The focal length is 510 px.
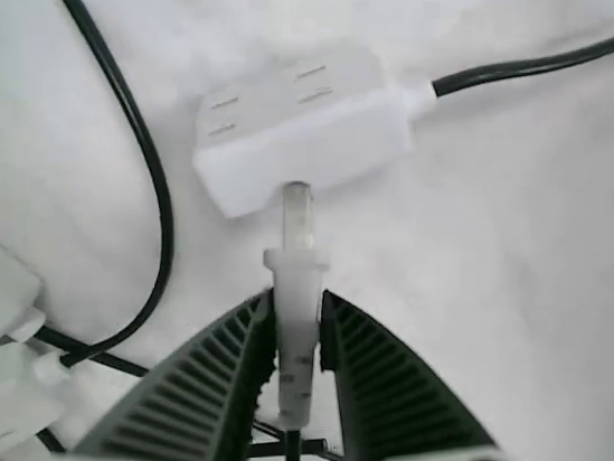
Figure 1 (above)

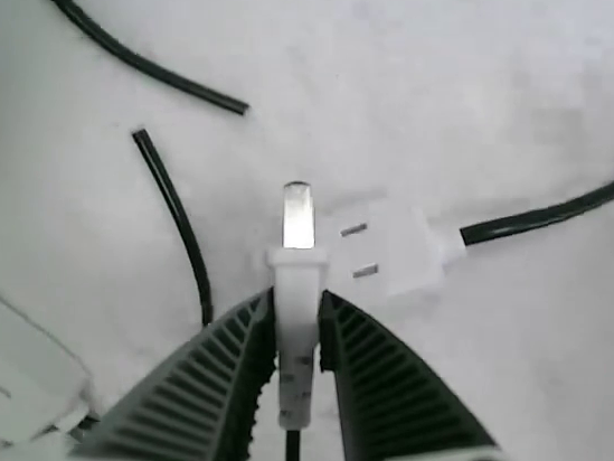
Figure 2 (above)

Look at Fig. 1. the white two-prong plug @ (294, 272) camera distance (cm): 11.5
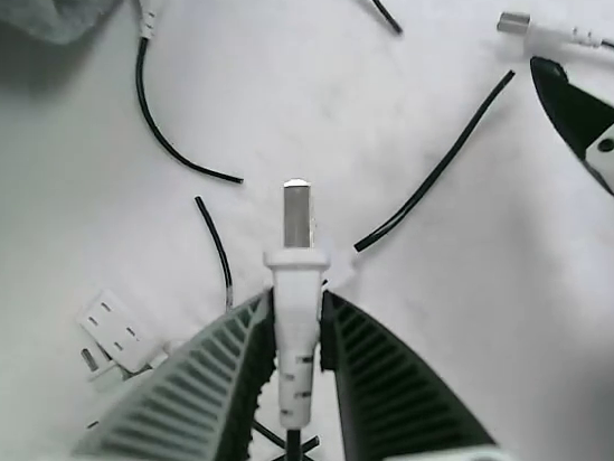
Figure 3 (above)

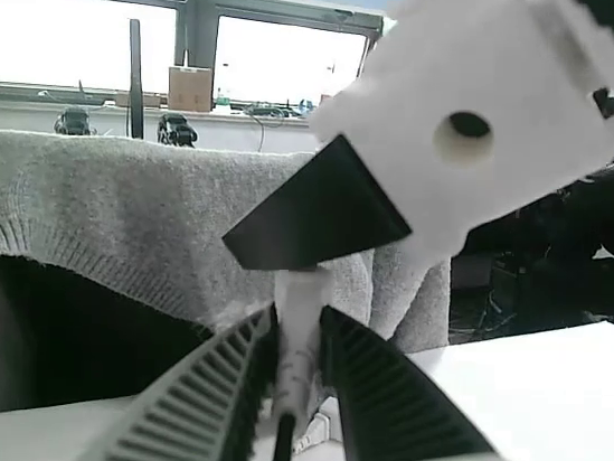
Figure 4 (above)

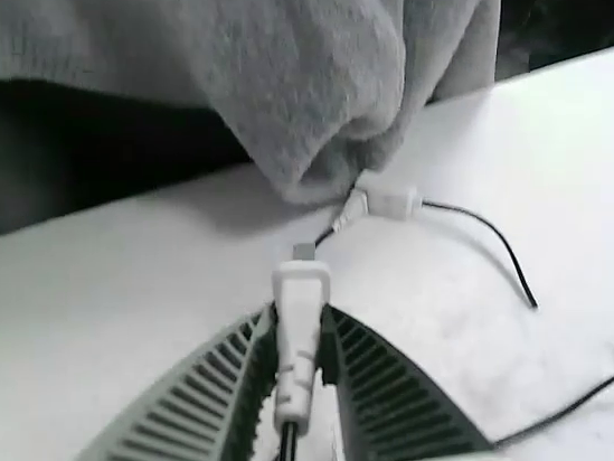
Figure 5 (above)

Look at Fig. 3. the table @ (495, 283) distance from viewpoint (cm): 28.8
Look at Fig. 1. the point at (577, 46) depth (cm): 12.0
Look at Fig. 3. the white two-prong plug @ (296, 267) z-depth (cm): 12.3
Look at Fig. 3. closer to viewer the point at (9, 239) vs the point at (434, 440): point at (434, 440)
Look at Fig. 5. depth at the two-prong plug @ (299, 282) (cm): 13.2
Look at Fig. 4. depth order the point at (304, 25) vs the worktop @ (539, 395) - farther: point at (304, 25)
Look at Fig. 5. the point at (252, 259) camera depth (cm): 36.7
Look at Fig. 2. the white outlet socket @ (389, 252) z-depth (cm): 13.9
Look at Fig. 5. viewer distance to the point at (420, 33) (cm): 33.4
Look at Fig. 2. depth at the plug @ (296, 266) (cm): 11.5
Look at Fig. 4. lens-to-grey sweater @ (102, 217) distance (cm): 42.0
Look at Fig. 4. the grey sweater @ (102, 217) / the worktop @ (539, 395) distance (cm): 45.8
